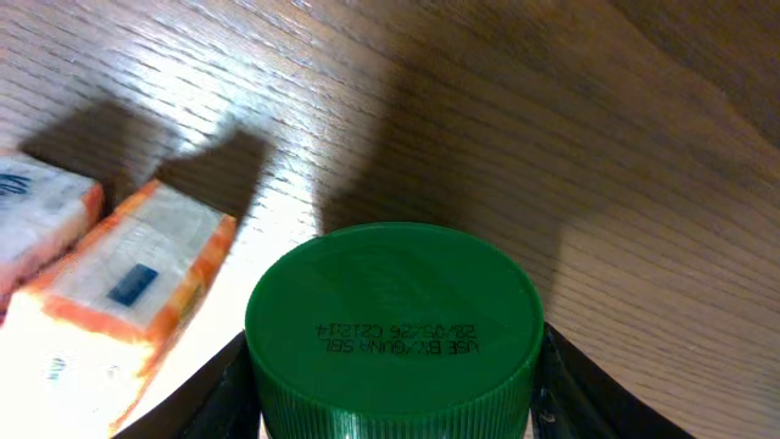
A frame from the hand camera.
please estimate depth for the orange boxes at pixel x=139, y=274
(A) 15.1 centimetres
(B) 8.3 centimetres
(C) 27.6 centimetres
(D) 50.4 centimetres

B

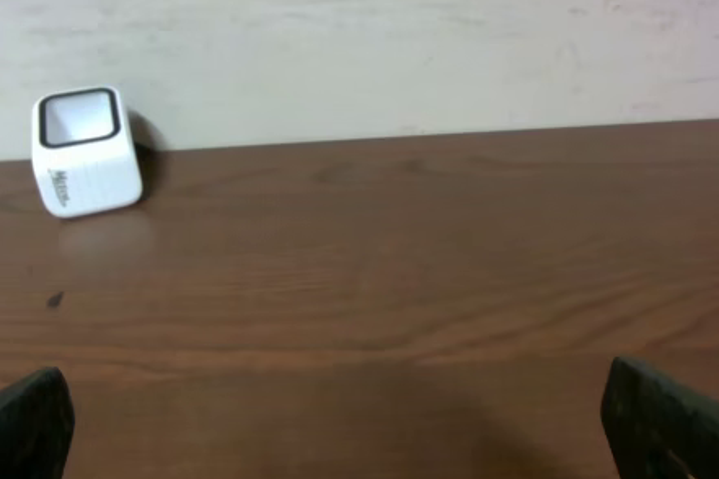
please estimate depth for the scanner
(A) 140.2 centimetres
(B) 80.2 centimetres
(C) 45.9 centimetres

C

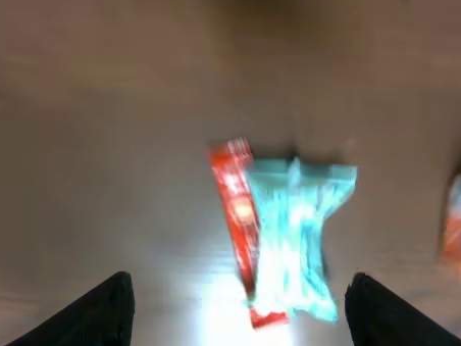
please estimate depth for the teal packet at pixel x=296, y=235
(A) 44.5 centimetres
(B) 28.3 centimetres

B

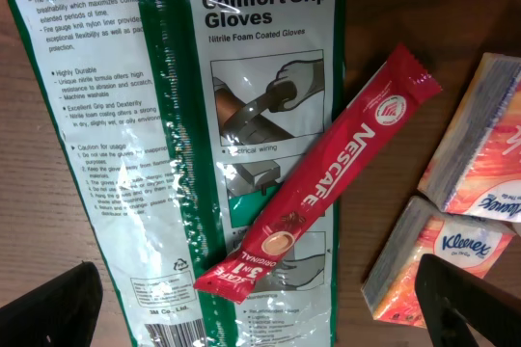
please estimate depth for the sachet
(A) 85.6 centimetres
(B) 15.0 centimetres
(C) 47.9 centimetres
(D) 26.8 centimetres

B

